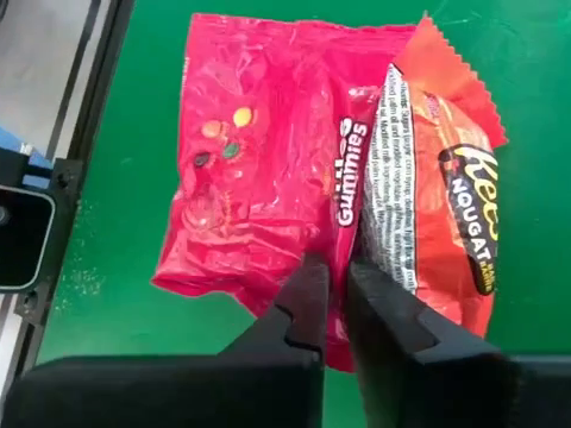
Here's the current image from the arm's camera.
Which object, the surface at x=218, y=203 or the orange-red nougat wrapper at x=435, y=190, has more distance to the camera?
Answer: The surface at x=218, y=203, it's more distant.
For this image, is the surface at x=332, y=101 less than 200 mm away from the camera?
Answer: yep
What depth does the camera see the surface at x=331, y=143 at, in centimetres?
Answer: 10.6 cm.
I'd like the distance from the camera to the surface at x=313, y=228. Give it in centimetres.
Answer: About 10.5 cm.
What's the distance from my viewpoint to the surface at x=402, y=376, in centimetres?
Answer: Depth: 6.1 cm.
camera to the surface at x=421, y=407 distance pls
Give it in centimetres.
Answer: Approximately 5.4 cm.
